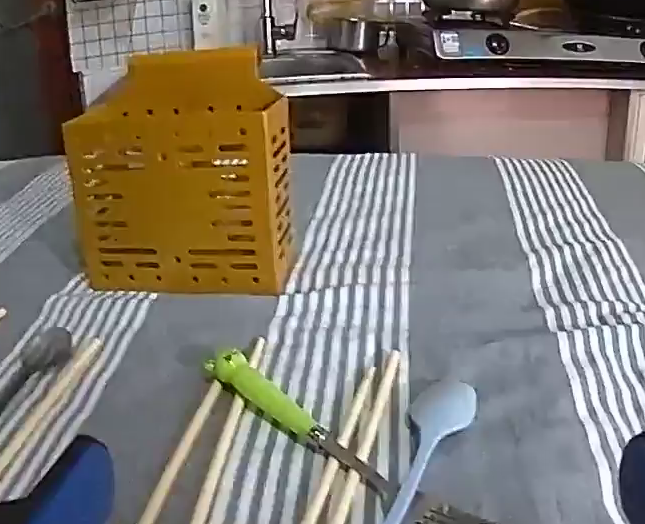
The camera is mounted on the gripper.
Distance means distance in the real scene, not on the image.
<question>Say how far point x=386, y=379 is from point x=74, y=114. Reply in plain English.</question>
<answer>Point x=74, y=114 lies at a distance from point x=386, y=379 of about 165.0 cm.</answer>
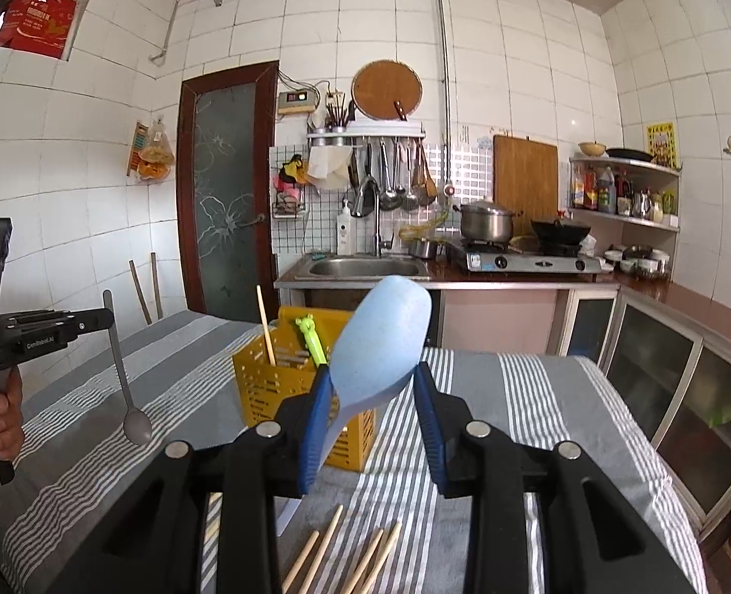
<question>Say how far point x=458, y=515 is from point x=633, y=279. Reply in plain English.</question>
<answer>Point x=633, y=279 lies at a distance from point x=458, y=515 of about 158.4 cm.</answer>
